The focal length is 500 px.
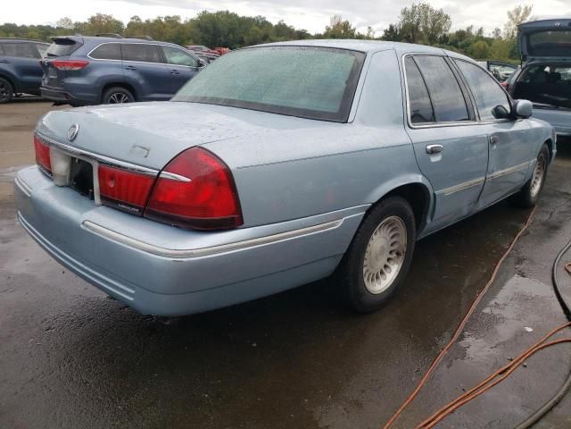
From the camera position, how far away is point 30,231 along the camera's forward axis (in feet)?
8.72

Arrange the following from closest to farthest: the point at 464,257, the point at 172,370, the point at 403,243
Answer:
the point at 172,370
the point at 403,243
the point at 464,257

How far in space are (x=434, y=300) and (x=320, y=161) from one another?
1485 mm

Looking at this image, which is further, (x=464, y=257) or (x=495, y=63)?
(x=495, y=63)

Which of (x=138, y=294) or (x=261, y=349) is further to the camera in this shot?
(x=261, y=349)

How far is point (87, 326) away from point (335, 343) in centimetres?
137

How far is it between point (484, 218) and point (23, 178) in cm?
411

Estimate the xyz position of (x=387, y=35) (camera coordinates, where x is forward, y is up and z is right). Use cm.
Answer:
(6044, 2172, 1241)

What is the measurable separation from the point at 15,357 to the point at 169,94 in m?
8.58

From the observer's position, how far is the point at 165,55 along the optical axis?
1044 cm

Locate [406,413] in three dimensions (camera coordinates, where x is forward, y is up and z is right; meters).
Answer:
(2.22, -0.88, 0.54)

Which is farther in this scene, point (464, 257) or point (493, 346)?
point (464, 257)

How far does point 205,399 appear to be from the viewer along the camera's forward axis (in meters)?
2.23

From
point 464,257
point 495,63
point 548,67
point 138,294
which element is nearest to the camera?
point 138,294

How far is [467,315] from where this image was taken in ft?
10.1

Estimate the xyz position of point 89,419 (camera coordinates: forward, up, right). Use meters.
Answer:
(2.08, -0.86, -0.82)

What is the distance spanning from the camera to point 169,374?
239 cm

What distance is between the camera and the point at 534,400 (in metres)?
2.33

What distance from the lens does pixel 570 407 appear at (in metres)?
2.31

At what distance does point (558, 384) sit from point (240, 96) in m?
2.30

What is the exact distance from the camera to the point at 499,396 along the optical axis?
2.35 metres

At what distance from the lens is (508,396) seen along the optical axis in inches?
92.7

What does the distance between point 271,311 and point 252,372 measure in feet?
2.02
